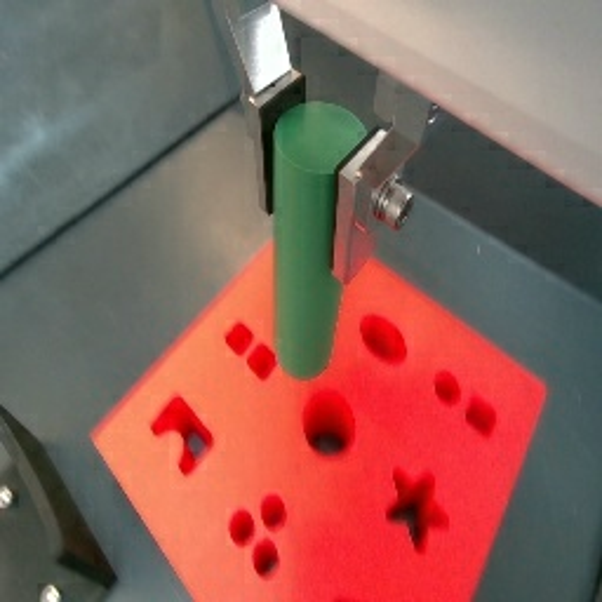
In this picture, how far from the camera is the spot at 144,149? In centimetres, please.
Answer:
47.5 cm.
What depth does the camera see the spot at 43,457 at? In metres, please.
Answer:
0.278 m.
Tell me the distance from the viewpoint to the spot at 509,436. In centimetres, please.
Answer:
24.3 cm.
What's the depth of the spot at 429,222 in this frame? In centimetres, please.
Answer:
41.3 cm.
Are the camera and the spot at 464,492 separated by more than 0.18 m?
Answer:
Yes.
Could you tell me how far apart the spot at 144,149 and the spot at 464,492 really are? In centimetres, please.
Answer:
45.7 cm.
